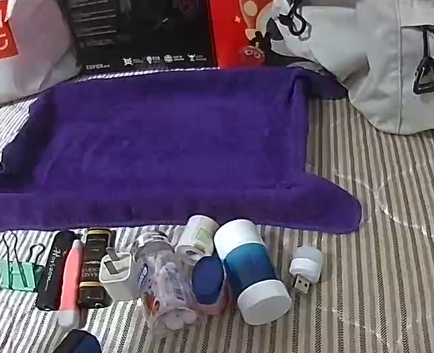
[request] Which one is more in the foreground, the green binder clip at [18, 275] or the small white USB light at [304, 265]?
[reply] The small white USB light.
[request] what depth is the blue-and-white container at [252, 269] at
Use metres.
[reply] 0.280m.
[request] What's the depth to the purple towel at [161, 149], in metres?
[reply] 0.442m.
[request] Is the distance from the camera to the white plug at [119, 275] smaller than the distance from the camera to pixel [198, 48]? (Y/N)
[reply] Y.
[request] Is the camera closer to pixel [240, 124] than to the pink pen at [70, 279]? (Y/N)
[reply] N.
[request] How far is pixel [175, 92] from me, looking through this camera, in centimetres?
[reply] 50.0cm.
